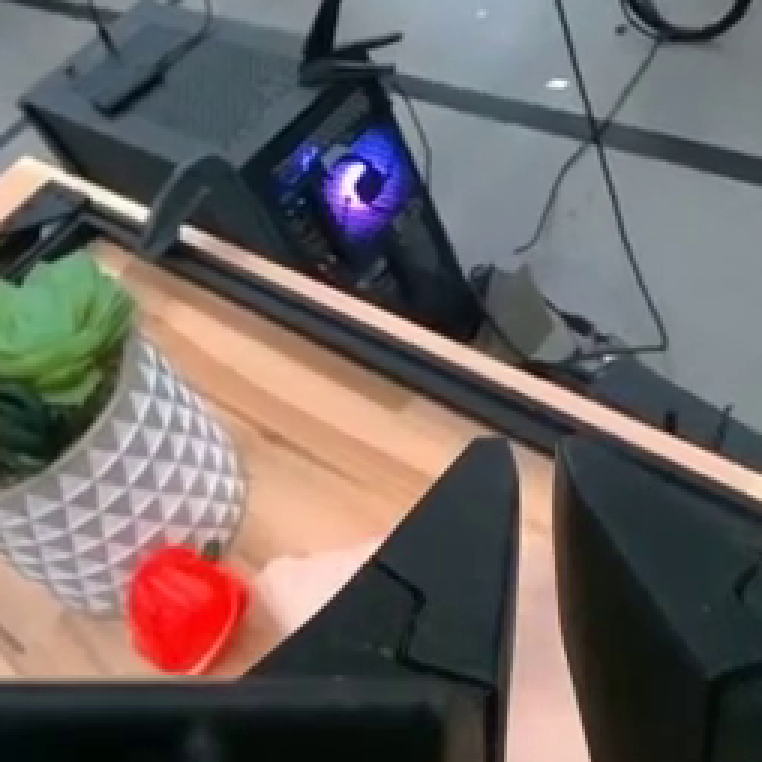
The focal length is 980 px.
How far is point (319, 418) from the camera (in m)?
0.60
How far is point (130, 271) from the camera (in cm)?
75.1
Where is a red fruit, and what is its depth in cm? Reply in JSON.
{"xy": [181, 598], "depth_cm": 47.7}
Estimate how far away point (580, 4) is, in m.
2.40
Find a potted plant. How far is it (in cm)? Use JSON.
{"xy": [55, 433], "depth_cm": 45.5}
